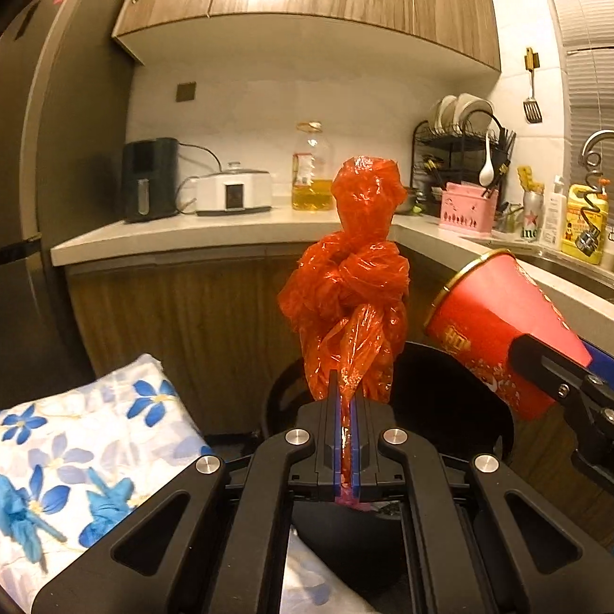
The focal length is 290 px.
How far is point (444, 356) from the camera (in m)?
0.315
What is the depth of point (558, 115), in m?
0.633
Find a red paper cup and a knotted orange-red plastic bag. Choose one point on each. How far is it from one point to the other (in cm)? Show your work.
Red paper cup: pixel (490, 303), depth ≈ 13.5 cm
Knotted orange-red plastic bag: pixel (341, 299), depth ≈ 13.0 cm
Difference in the image plane ≈ 7.5 cm
Depth difference = 13.5 − 13.0 = 0.5 cm
Distance = √(difference in the image plane² + depth difference²) = √(7.5² + 0.5²) = 7.5 cm
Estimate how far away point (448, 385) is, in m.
0.315
